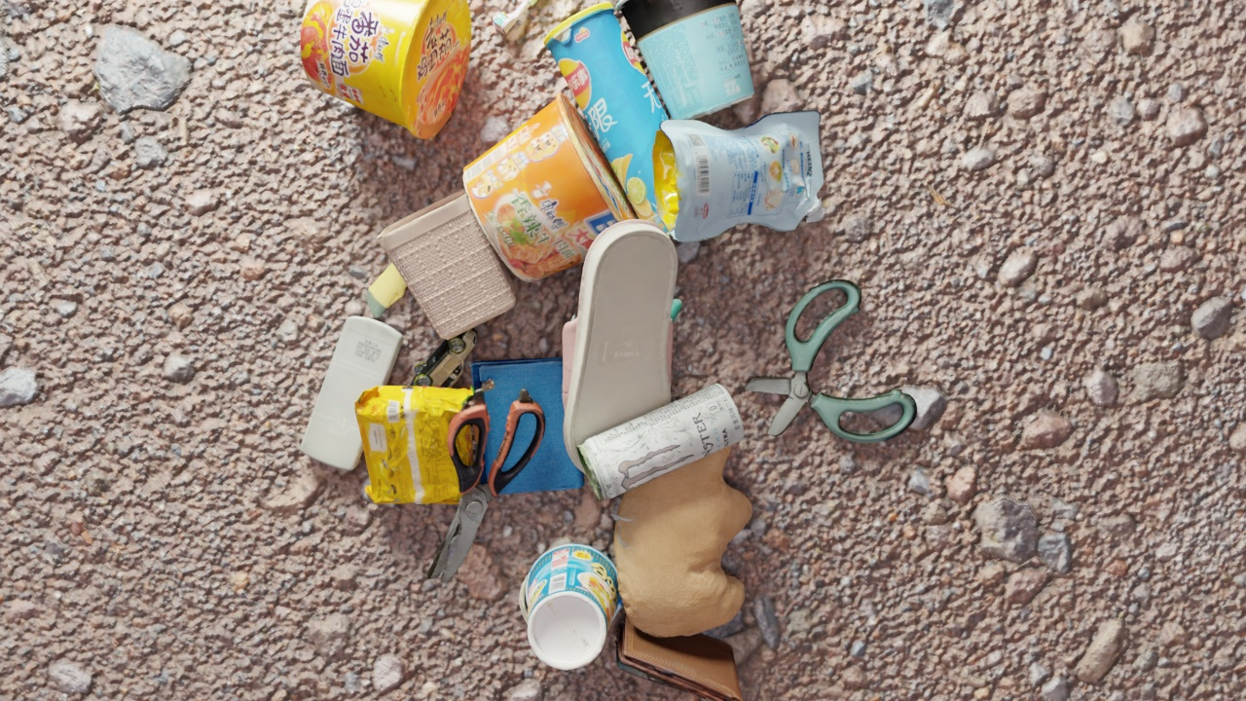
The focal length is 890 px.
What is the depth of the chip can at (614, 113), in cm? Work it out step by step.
Edge pixels: (557, 26), (662, 224)
Actual size across the line of sight: about 20.7 cm
Size in pixels = sqrt((662 - 557)^2 + (224 - 26)^2) = 224 px
Depth = focal length * actual size / size in pixels = 890 * 20.7 / 224 = 82.2 cm
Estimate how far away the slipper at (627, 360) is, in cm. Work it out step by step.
Edge pixels: (610, 226), (581, 469)
Actual size across the line of sight: about 22.5 cm
Size in pixels = sqrt((610 - 581)^2 + (469 - 226)^2) = 245 px
Depth = focal length * actual size / size in pixels = 890 * 22.5 / 245 = 81.7 cm
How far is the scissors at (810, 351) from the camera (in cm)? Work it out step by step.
Edge pixels: (814, 286), (889, 439)
Actual size across the line of sight: about 16.7 cm
Size in pixels = sqrt((889 - 814)^2 + (439 - 286)^2) = 170 px
Depth = focal length * actual size / size in pixels = 890 * 16.7 / 170 = 87.4 cm
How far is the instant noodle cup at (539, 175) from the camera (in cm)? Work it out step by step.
Edge pixels: (505, 137), (582, 260)
Actual size across the line of sight: about 13.2 cm
Size in pixels = sqrt((582 - 505)^2 + (260 - 137)^2) = 145 px
Depth = focal length * actual size / size in pixels = 890 * 13.2 / 145 = 81.0 cm
